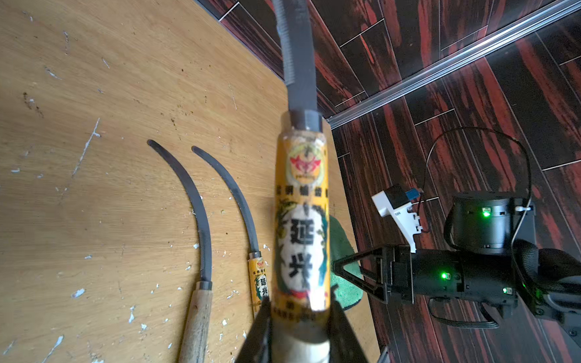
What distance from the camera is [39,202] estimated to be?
0.565ft

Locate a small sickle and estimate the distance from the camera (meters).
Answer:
(301,224), 0.065 meters

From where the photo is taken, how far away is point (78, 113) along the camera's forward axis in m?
0.21

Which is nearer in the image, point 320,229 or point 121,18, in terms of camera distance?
point 320,229

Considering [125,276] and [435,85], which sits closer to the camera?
[125,276]

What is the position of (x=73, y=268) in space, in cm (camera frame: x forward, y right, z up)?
(17.6, -16.8, -6.4)

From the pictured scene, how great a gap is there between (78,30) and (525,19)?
0.93m

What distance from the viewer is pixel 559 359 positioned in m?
0.46

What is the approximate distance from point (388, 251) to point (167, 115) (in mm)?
328

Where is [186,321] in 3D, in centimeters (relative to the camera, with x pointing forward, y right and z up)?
(23.1, -10.7, -13.6)

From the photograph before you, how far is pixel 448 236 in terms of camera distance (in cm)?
29.7

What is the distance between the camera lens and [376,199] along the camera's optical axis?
337mm

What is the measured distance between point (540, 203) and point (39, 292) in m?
0.85

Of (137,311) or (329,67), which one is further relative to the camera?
(329,67)

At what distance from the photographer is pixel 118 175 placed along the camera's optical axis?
0.723ft

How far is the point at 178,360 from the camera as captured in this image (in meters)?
0.21

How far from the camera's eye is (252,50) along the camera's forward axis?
518mm

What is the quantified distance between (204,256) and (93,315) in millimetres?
101
